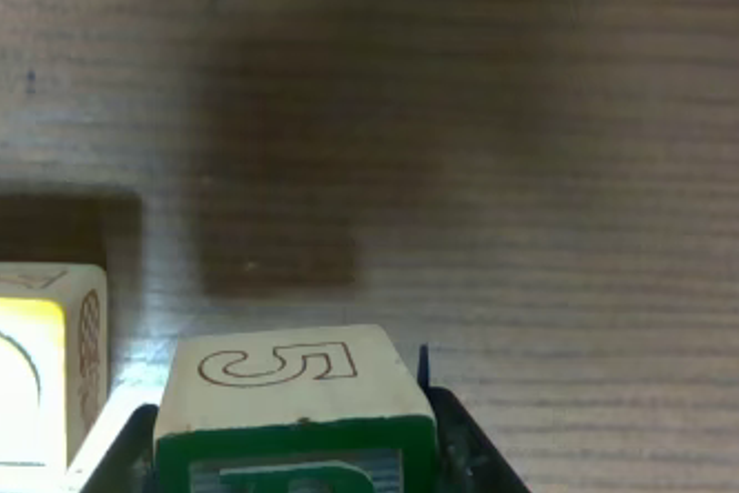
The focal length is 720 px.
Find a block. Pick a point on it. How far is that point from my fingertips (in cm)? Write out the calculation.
Where the fingertips would meet: at (275, 470), depth ≈ 9.5 cm
Block: at (296, 427), depth ≈ 7.4 cm
Ahead = object depth − fingertip depth = 7.4 − 9.5 = -2.1 cm
Right of the fingertips ≈ 0.2 cm
Down from the fingertips ≈ -1.2 cm
Total distance = √(ahead² + right² + down²) = √((-2.1)² + 0.2² + (-1.2)²) = 2.4 cm
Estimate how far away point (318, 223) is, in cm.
13.8
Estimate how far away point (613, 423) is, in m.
0.143
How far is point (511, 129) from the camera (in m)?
0.137
